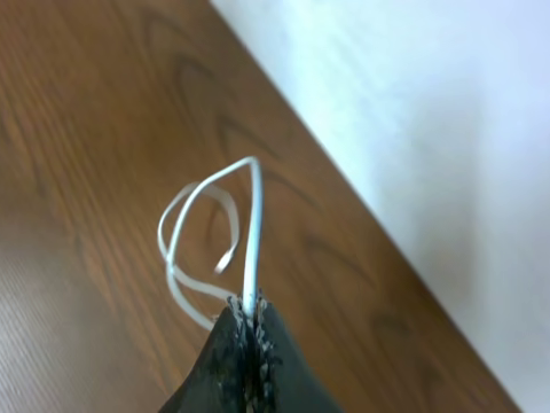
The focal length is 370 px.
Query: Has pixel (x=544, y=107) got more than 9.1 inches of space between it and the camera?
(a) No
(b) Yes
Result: b
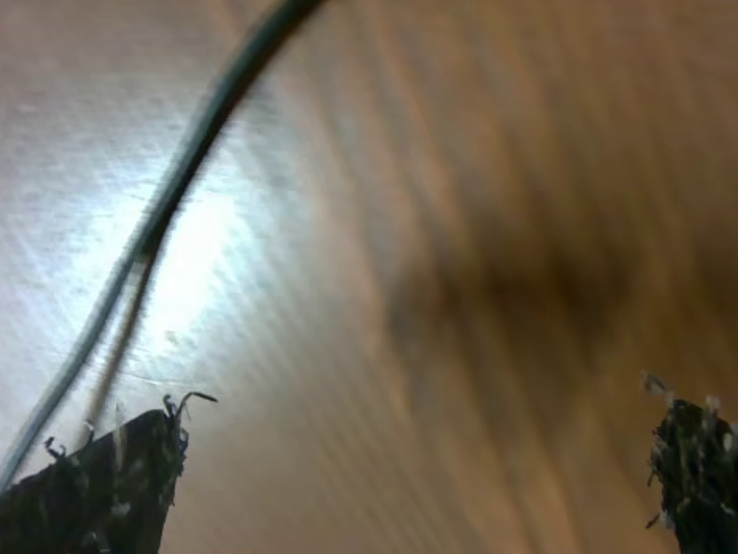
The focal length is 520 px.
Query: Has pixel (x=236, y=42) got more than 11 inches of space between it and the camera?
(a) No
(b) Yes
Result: a
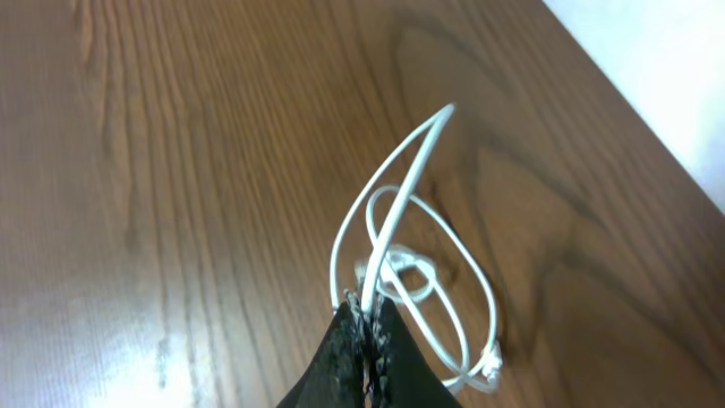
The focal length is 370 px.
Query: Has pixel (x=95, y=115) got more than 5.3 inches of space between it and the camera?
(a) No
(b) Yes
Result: b
